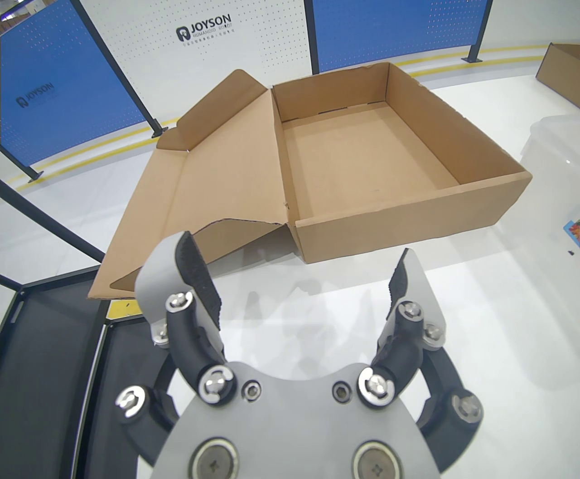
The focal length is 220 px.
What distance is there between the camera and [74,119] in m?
1.536

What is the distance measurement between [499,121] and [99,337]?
62.5 centimetres

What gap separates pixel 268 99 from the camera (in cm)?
33.4

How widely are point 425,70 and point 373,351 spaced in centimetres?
246.7

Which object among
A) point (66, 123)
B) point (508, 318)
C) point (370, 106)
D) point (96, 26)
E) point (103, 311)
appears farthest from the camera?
point (66, 123)

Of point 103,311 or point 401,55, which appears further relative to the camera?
point 401,55

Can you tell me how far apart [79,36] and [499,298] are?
2274 millimetres

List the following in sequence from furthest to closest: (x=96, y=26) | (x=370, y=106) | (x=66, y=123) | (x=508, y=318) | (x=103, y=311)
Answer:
(x=66, y=123) → (x=96, y=26) → (x=370, y=106) → (x=103, y=311) → (x=508, y=318)

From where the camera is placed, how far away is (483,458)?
125 millimetres

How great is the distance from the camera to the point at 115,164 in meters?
1.790

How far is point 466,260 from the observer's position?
0.659 ft

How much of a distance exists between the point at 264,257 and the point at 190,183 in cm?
19.9

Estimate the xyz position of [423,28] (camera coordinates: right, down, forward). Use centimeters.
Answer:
(105.7, -170.4, 157.3)

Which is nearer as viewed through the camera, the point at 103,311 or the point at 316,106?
the point at 103,311

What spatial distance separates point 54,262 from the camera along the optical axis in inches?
48.65

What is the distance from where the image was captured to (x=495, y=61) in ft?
5.629

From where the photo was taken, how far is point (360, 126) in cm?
36.0

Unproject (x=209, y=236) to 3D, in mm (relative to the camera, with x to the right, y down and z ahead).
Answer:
(-71, -4, 188)

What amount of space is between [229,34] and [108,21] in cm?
76.2

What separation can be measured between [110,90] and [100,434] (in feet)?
7.069

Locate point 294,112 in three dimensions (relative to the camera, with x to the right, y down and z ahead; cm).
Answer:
(0.6, -23.8, 39.5)

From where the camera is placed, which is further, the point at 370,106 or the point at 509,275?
the point at 370,106

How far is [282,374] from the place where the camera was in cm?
17.9
